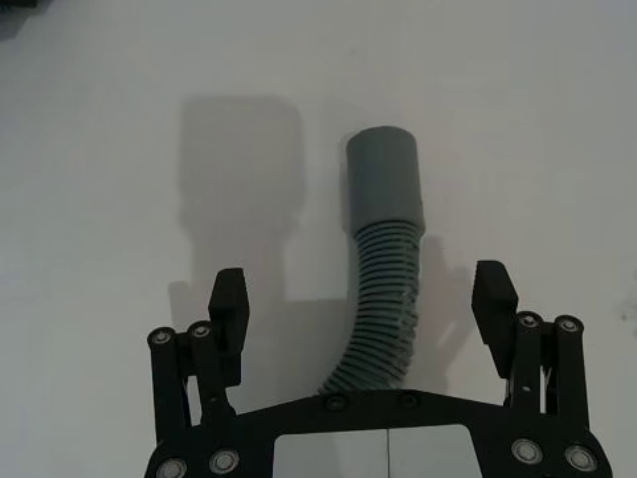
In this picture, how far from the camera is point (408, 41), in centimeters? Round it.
23 centimeters from the camera.
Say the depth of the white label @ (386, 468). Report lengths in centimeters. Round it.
Its depth is about 10 centimeters.
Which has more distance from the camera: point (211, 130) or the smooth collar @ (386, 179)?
It would be point (211, 130).
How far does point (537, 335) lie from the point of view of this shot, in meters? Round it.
Roughly 0.14 meters from the viewpoint.
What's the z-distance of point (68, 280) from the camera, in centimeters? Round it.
The camera is 21 centimeters from point (68, 280).
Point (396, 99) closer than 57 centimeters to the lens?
Yep
